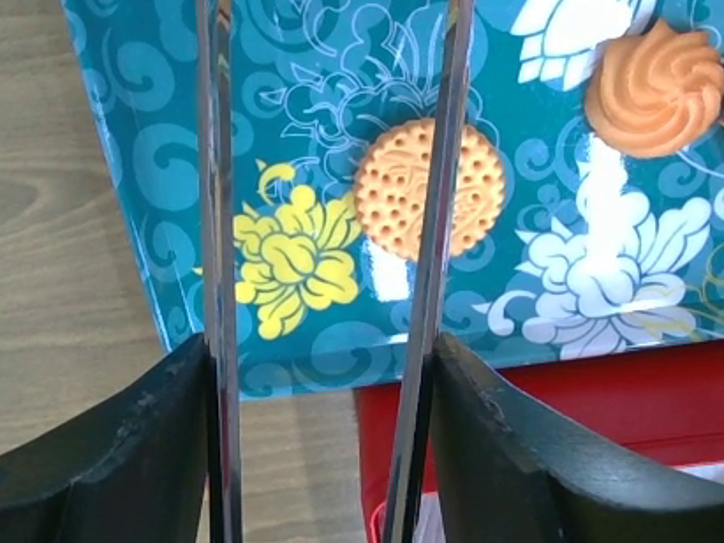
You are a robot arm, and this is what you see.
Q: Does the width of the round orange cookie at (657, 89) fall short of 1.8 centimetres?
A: No
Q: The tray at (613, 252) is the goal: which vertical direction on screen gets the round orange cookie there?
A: down
